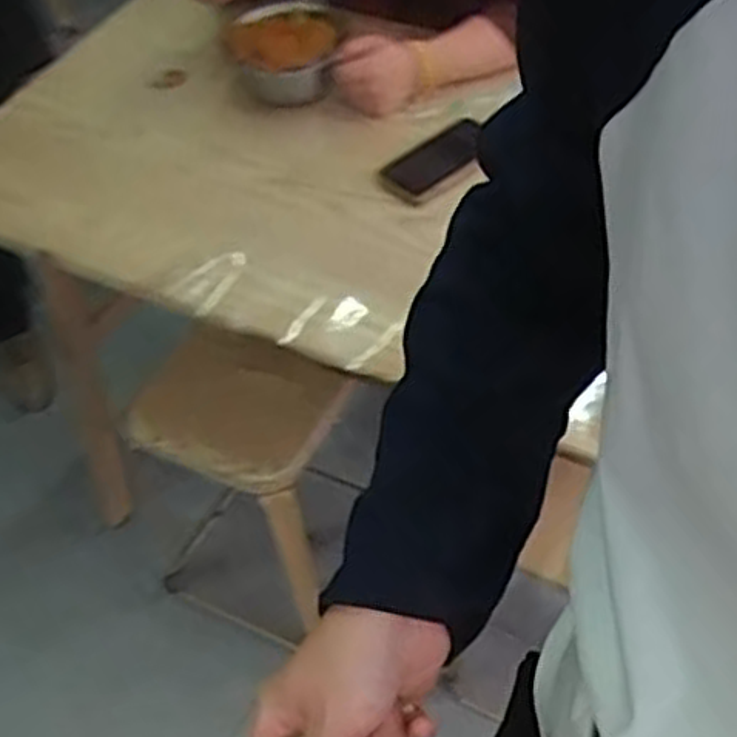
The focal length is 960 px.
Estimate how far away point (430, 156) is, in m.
1.18
